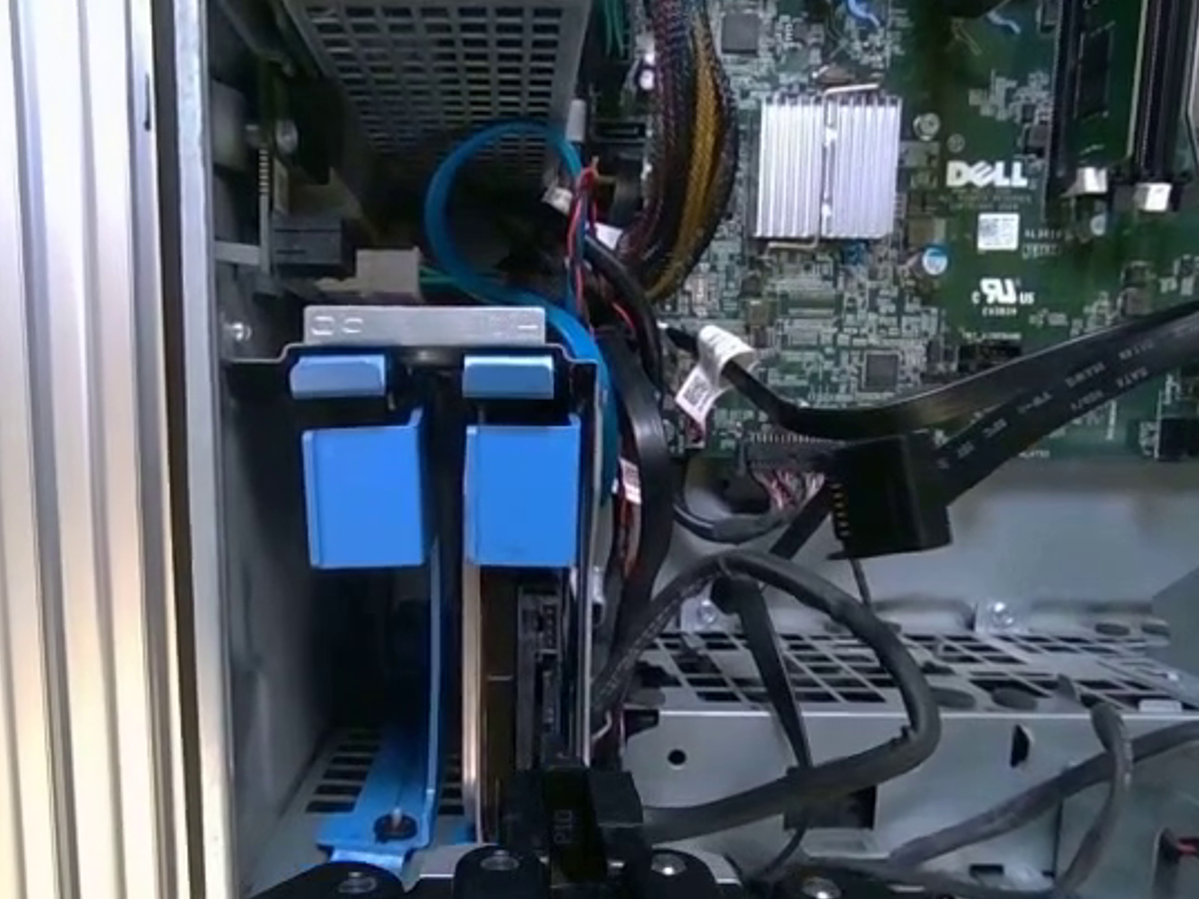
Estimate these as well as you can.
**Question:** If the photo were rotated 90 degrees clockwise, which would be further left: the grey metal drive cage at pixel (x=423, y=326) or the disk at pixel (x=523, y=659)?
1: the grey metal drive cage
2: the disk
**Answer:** 2

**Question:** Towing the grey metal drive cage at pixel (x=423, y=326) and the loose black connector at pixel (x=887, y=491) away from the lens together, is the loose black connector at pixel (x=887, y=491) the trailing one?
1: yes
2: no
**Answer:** 1

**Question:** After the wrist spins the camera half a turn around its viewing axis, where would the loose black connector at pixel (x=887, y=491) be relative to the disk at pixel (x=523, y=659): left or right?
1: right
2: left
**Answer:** 2

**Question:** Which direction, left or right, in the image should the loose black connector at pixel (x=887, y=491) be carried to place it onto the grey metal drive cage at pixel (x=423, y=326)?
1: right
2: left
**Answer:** 2

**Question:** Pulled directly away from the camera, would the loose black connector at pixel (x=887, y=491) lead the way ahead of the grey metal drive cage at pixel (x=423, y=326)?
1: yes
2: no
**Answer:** 2

